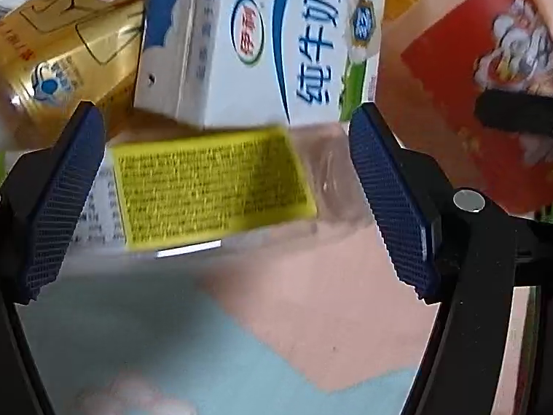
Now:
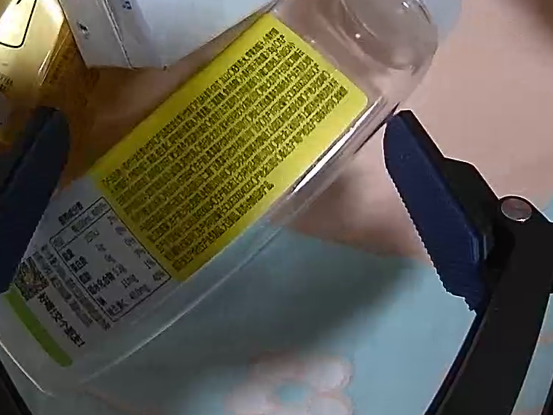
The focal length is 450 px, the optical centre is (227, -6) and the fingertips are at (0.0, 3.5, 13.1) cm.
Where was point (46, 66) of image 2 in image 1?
[112, 86]
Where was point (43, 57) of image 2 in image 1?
[113, 79]
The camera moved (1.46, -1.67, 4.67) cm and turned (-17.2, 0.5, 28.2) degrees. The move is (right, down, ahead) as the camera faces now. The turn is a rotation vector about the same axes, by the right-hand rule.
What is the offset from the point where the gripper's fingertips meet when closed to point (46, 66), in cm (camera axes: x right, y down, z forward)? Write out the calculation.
In image 1: (112, 86)
Lens distortion: too large to triangulate
Estimated depth: about 11.2 cm
Right of the camera: about -4.8 cm
Down from the camera: about 1.9 cm
Offset = (right, down, depth) - fingertips = (-4.8, 1.9, 11.2) - (0.0, 3.5, 13.1) = (-4.8, -1.6, -1.9) cm
If I closed now, would that point be between the fingertips? no
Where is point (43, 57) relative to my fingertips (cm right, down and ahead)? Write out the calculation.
In image 1: (113, 79)
Lens distortion: too large to triangulate
Estimated depth: about 11.2 cm
Right of the camera: about -4.9 cm
Down from the camera: about 1.7 cm
Offset = (right, down, depth) - fingertips = (-4.9, 1.7, 11.2) - (0.0, 3.5, 13.1) = (-4.9, -1.8, -1.9) cm
If I closed now, would that point be between the fingertips? no
